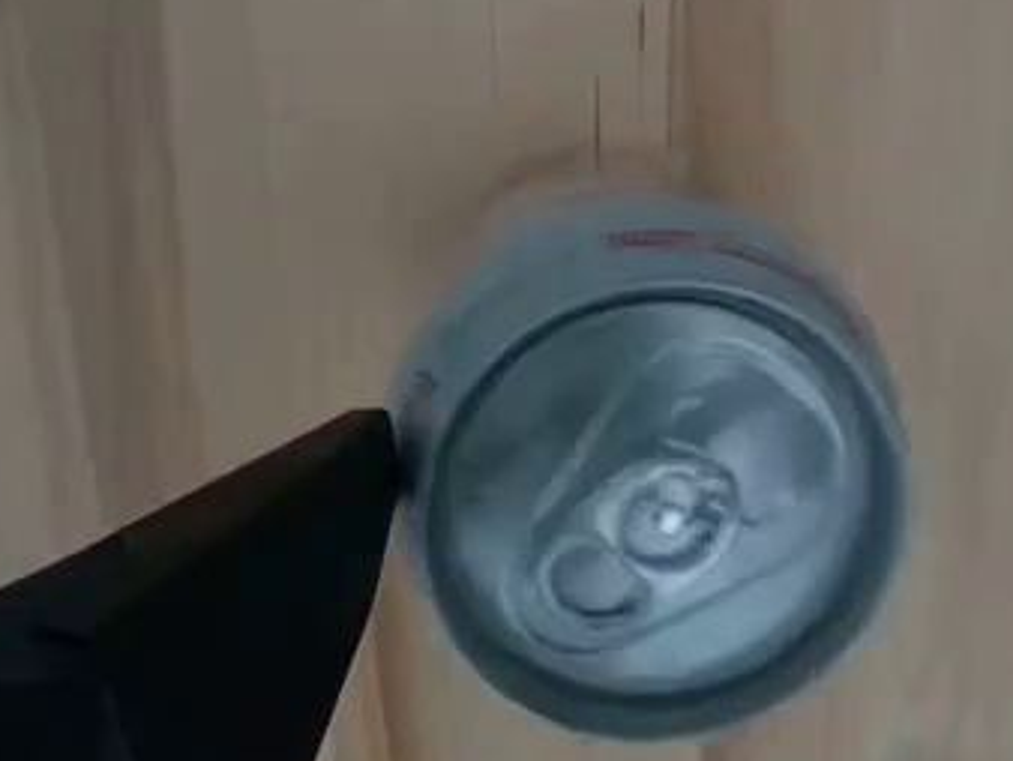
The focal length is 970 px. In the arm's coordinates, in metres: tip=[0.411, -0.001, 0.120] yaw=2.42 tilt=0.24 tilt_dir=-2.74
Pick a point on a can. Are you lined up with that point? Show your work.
Can: at (645, 399)
Spot straight below the gripper: (719, 459)
Error right in the picture ≈ -0.009 m
Error up in the picture ≈ 0.008 m
Picture right, in the arm's axes = (cos(yaw), sin(yaw)) = (cos(2.42), sin(2.42)) = (-0.751, 0.661)
Picture up, in the arm's axes = (-sin(yaw), cos(yaw)) = (-0.661, -0.751)
Move = error right * picture right + error up * picture up = -0.009 * (-0.751, 0.661) + 0.008 * (-0.661, -0.751) = (0.001, -0.012) m
Goal = tip + move = (0.411, -0.001) + (0.001, -0.012) = (0.412, -0.013) m
Length of the move = sqrt(0.001^2 + (-0.012)^2) = 0.012 m
Lined up (within 0.02 m)? 0.012 < 0.02, so yes
